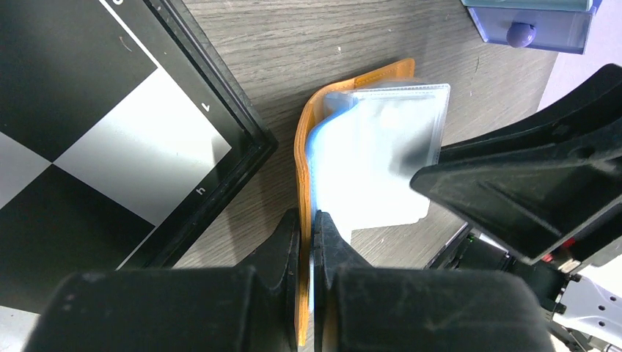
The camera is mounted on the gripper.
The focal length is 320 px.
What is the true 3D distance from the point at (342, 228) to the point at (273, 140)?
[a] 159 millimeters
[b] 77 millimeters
[b]
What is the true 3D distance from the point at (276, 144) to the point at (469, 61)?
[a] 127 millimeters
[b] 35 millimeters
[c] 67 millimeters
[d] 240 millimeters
[d]
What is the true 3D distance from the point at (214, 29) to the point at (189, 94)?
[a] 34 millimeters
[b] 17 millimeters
[a]
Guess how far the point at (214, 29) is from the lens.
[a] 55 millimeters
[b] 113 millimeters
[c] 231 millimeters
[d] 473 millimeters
[b]
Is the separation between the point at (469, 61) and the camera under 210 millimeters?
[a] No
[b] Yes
[a]
